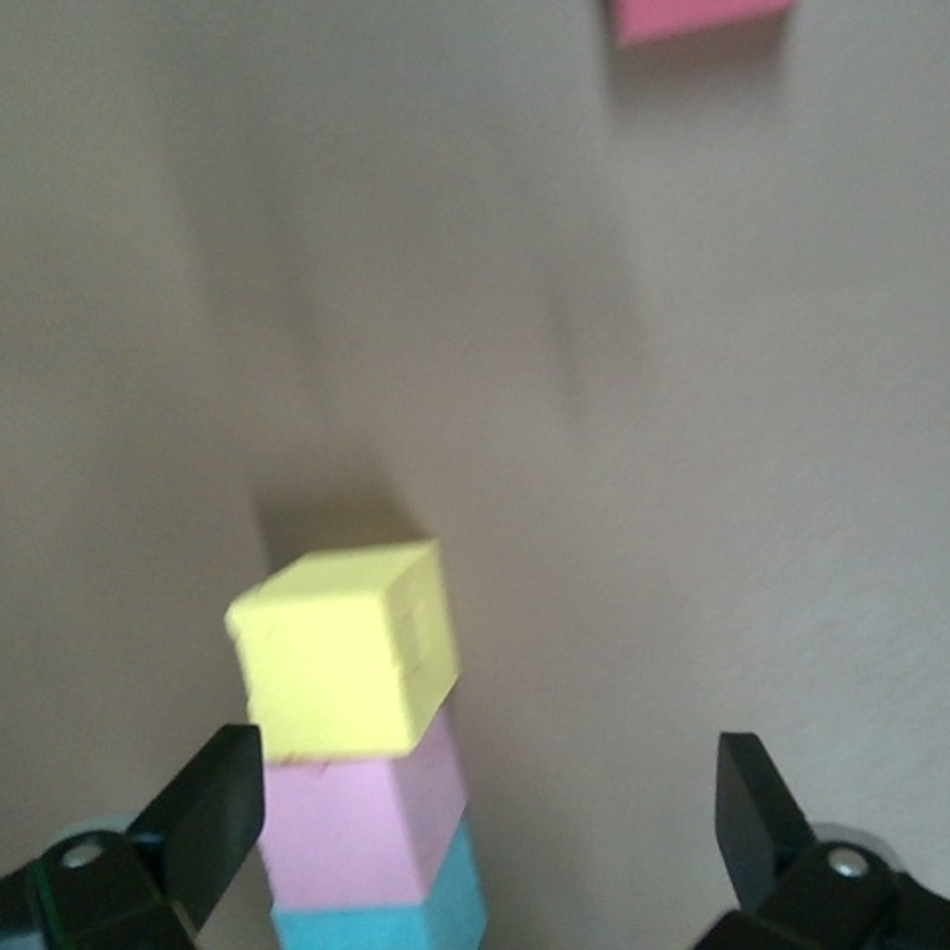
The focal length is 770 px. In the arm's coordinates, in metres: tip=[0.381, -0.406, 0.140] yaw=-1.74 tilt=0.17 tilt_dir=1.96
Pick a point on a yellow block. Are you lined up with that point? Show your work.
Yellow block: at (345, 648)
Where the gripper would land: (566, 571)
Offset right in the image ≈ -0.069 m
Offset up in the image ≈ -0.011 m
Image right, in the arm's axes = (cos(yaw), sin(yaw)) = (cos(-1.74), sin(-1.74)) = (-0.168, -0.986)
Image up, in the arm's axes = (-sin(yaw), cos(yaw)) = (0.986, -0.168)
Move = offset right × image right + offset up × image up = -0.069 × (-0.168, -0.986) + (-0.011) × (0.986, -0.168) = (0.001, 0.070) m
Goal = tip + move = (0.381, -0.406) + (0.001, 0.070) = (0.382, -0.336) m
Length of the move = √(0.001² + 0.070²) = 0.070 m
Lined up (within 0.02 m)? 0.070 ≥ 0.02, so no
